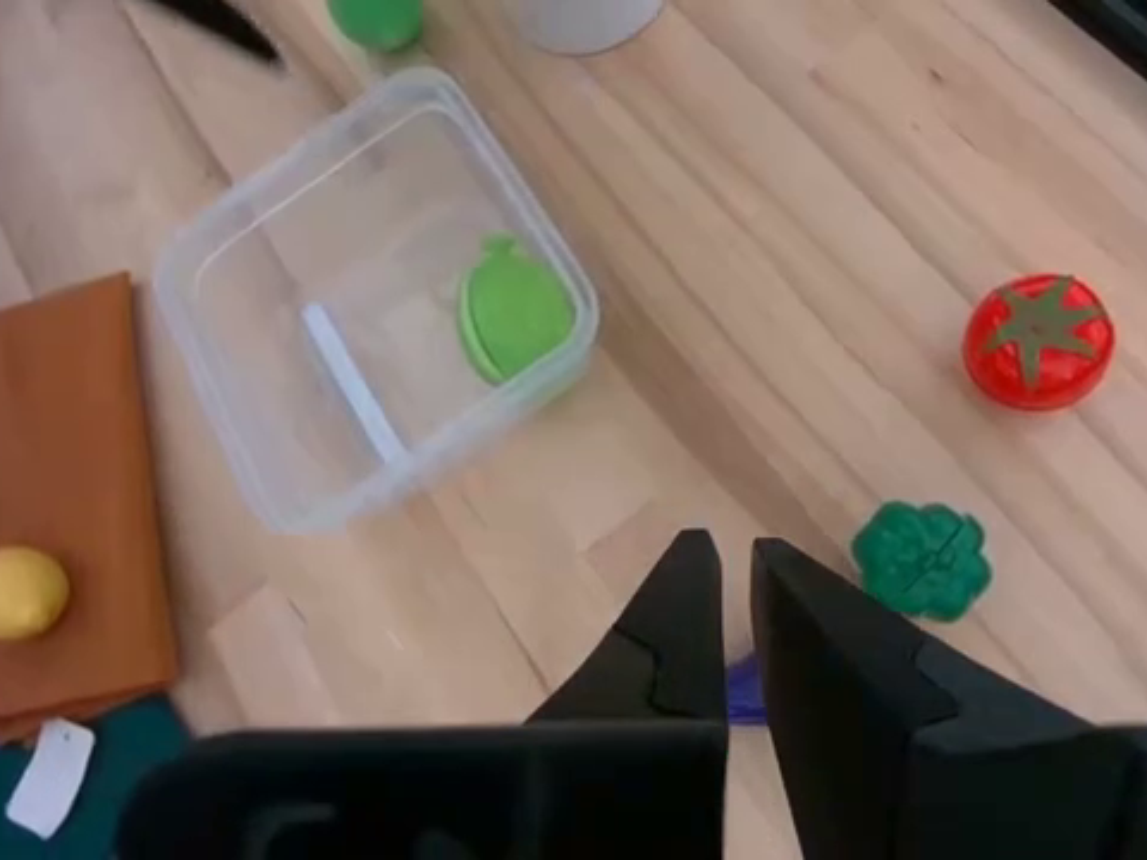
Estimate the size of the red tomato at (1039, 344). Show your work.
Physical size: about 5.3 cm
Opposite edges: (1039, 275), (1039, 409)
Apparent size = 409 - 275 = 134 px
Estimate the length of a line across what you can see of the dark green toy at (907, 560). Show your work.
Physical size: about 4.7 cm
Opposite edges: (853, 557), (986, 565)
Apparent size = sqrt((986 - 853)^2 + (565 - 557)^2) = 133 px
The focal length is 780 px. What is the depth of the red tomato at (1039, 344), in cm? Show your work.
Depth = focal length * physical size / apparent size = 780 * 5.3 / 134 = 30.9 cm
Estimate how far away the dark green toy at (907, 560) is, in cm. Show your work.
Depth = focal length * physical size / apparent size = 780 * 4.7 / 133 = 27.6 cm
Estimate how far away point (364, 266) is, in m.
0.414
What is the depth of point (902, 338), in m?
0.352
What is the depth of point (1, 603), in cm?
35.9
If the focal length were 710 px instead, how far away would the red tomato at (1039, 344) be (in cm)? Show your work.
Depth = focal length * physical size / apparent size = 710 * 5.3 / 134 = 28.1 cm
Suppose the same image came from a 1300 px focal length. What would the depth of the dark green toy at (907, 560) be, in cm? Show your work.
Depth = focal length * physical size / apparent size = 1300 * 4.7 / 133 = 45.9 cm
